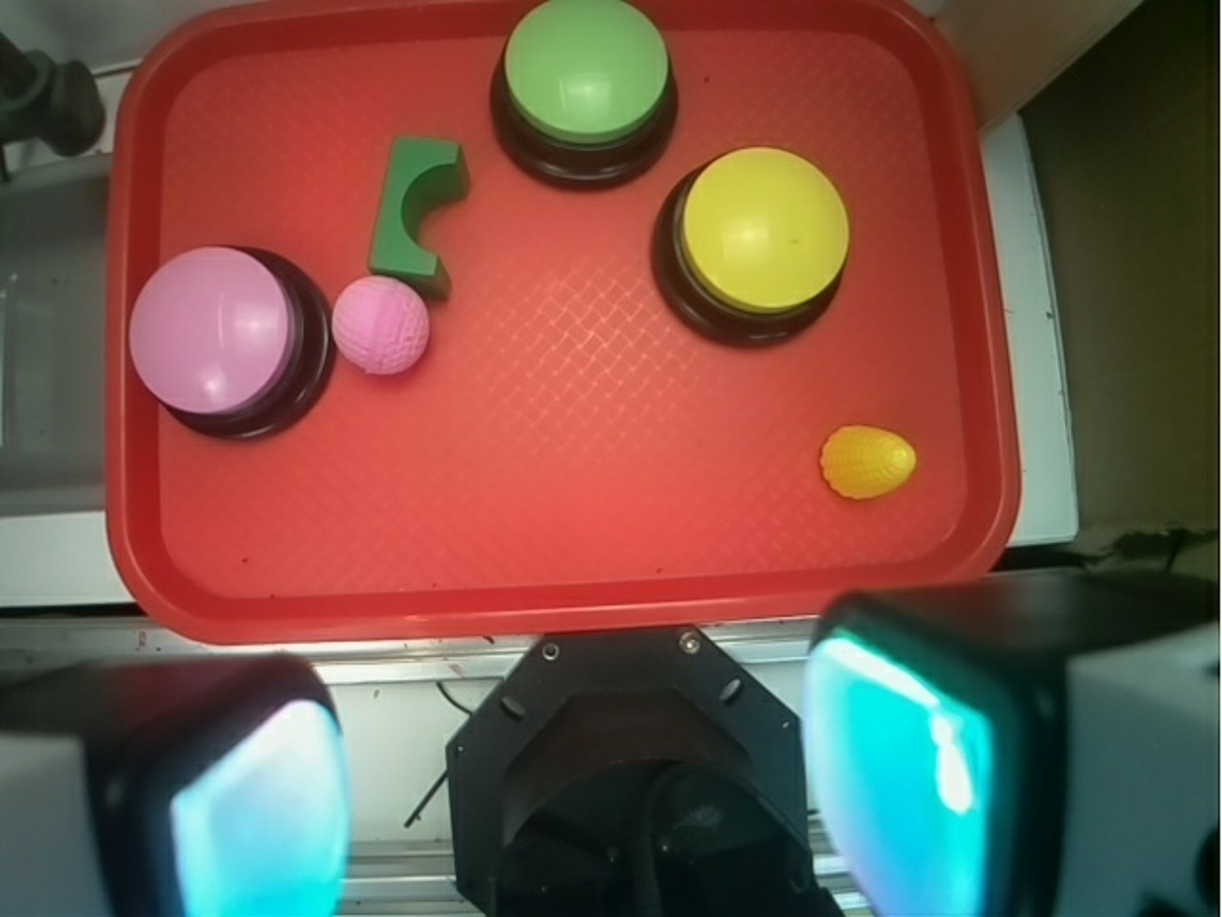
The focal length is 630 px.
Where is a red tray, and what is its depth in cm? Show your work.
Pixel: (575, 554)
Endpoints: (109, 321), (1001, 321)
Size in the image = 1001 - 109 = 892 px
Actual size: about 40.8 cm
Depth = focal length * actual size / size in the image = 630 * 40.8 / 892 = 28.8 cm
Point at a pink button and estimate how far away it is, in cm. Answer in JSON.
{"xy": [216, 331], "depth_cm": 25.1}
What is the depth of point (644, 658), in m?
0.266
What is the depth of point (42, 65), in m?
0.259
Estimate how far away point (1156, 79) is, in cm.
22.8
